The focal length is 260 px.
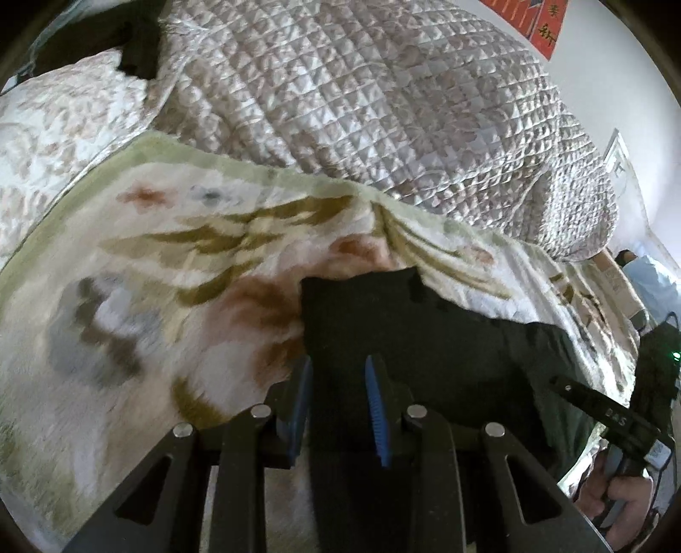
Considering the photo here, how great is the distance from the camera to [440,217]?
0.46 metres

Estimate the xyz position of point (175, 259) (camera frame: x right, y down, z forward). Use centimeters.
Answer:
(-13.0, -2.6, 18.2)

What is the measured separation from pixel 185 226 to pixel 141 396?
0.16 meters

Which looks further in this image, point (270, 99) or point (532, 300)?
point (532, 300)

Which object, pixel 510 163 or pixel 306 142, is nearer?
pixel 306 142

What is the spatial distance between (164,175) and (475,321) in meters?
0.39

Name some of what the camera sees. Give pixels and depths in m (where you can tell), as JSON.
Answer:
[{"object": "silvery quilt", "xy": [375, 111], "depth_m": 0.370}, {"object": "red poster", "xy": [549, 25]}, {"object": "floral blanket", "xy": [141, 272], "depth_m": 0.157}, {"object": "pale wall", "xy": [604, 85]}]

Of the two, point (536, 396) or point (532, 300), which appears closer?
point (536, 396)

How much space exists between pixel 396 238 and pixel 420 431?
28.9 centimetres

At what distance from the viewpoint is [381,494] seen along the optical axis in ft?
0.29

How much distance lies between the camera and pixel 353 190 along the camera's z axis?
36.5 cm

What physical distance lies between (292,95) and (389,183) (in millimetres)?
234

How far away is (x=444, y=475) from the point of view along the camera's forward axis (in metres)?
0.05

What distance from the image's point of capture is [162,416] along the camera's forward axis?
10.7cm

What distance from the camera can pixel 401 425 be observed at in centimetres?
7.4

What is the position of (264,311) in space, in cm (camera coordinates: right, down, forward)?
(-5.3, 1.4, 18.9)

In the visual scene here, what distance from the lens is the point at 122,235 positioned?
0.543 feet

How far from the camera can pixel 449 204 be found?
1.621 ft
